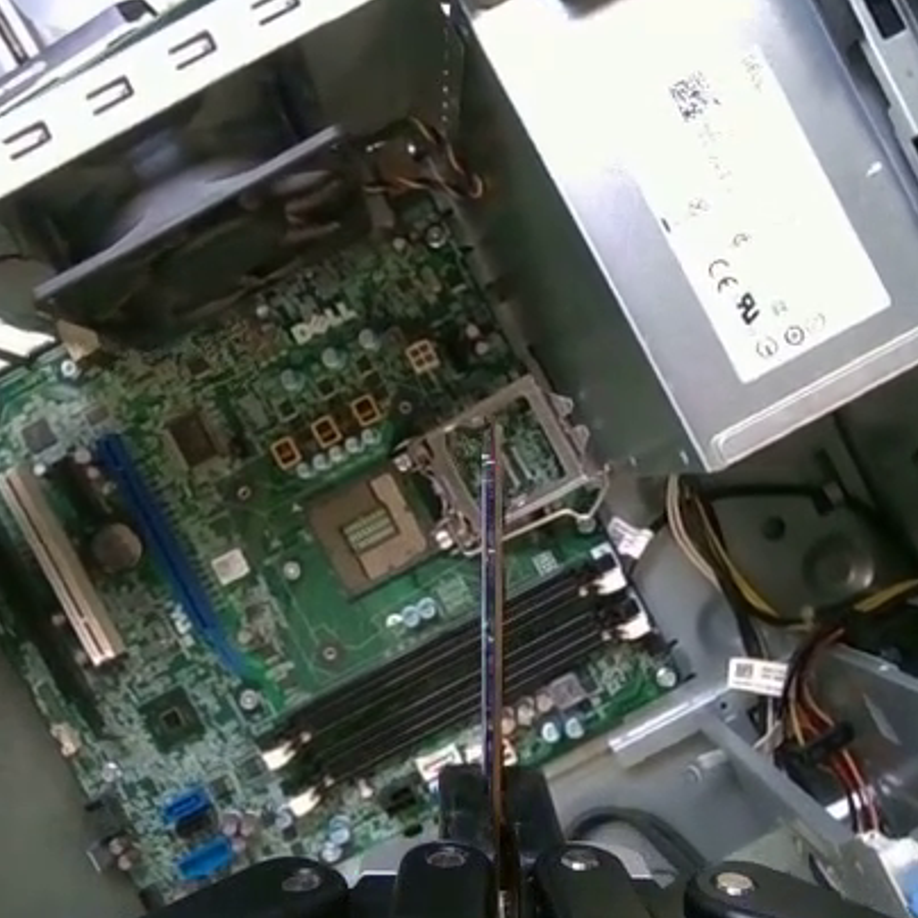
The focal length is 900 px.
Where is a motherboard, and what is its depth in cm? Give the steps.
Pixel: (212, 530)
Opposite edges: (30, 688), (579, 429)
Apparent span = √((579 - 30)² + (688 - 429)²) = 607 px
Physical span ≈ 25.0 cm
Depth = focal length × physical span / apparent span = 900 × 25.0 / 607 = 37.1 cm
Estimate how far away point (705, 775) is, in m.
0.382
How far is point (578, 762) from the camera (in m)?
0.384
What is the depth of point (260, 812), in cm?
37.6
